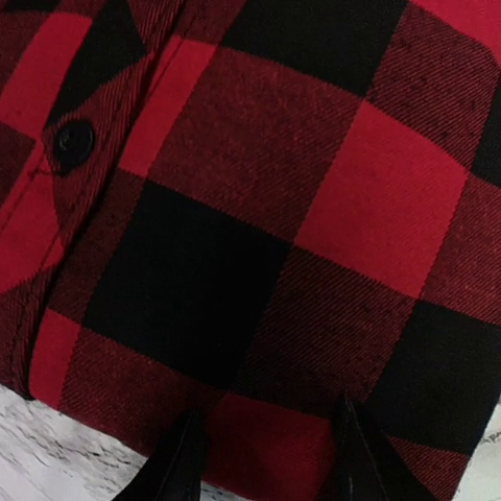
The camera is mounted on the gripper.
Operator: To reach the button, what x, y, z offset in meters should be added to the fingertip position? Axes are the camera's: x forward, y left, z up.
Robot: (-0.005, 0.052, 0.082)
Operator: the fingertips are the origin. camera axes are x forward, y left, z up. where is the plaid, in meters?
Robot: (-0.003, -0.010, 0.059)
